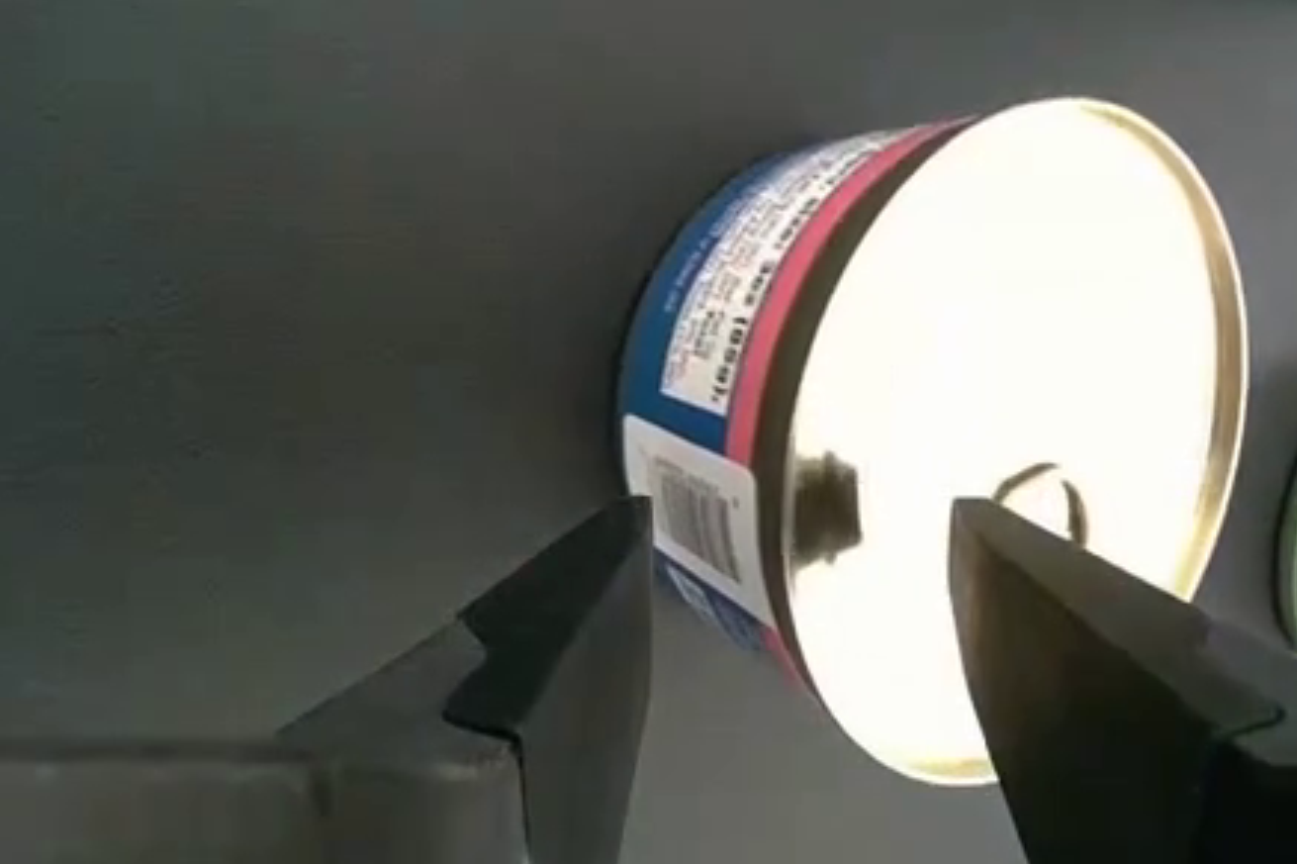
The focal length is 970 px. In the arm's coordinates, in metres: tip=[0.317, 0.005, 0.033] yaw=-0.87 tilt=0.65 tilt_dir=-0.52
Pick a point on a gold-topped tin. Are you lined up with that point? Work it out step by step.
Gold-topped tin: at (983, 437)
Spot straight below the gripper: (797, 556)
Gap right in the picture ≈ 0.025 m
Gap up in the picture ≈ 0.012 m
Picture right, in the arm's axes = (cos(yaw), sin(yaw)) = (cos(-0.87), sin(-0.87)) = (0.645, -0.764)
Picture up, in the arm's axes = (-sin(yaw), cos(yaw)) = (0.764, 0.645)
Move = gap right × picture right + gap up × picture up = 0.025 × (0.645, -0.764) + 0.012 × (0.764, 0.645) = (0.025, -0.011) m
Target = tip + move = (0.317, 0.005) + (0.025, -0.011) = (0.342, -0.006) m
Length of the move = √(0.025² + (-0.011)²) = 0.027 m
Lined up (within 0.02 m)? 0.027 ≥ 0.02, so no
